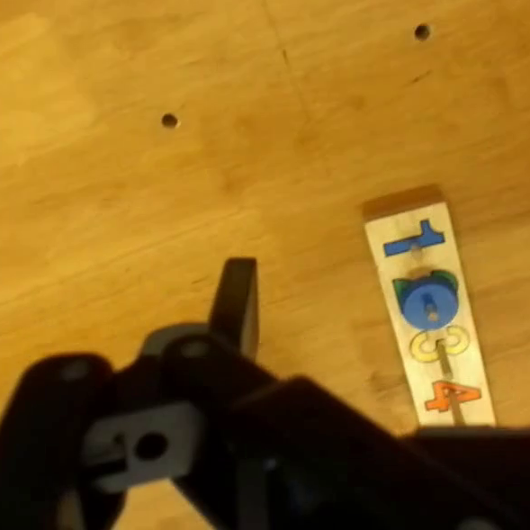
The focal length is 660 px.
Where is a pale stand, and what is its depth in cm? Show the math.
Position in the image: (397, 267)
Opposite edges: (391, 321), (471, 303)
Size in the image = √((471 − 391)² + (321 − 303)²) = 82 px
Real size ≈ 5.5 cm
Distance = focal length × real size / size in the image = 660 × 5.5 / 82 = 44.3 cm
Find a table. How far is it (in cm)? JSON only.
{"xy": [13, 243], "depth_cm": 43.1}
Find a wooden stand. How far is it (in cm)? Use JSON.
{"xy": [423, 372], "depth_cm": 46.7}
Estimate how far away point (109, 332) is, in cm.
45.9
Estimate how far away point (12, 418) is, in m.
0.094
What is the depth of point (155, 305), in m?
0.451
